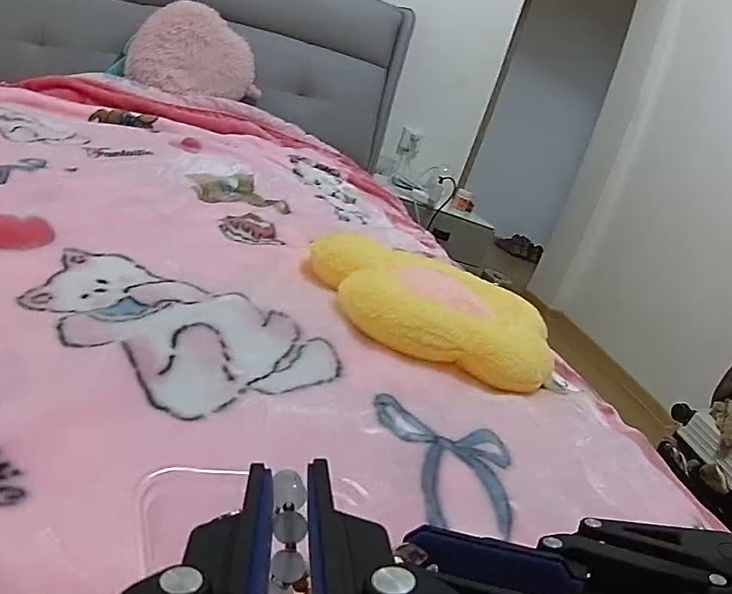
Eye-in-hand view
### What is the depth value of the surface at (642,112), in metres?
2.405 metres.

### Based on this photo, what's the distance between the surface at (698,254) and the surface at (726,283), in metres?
0.217 metres.

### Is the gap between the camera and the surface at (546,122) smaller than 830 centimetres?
Yes.

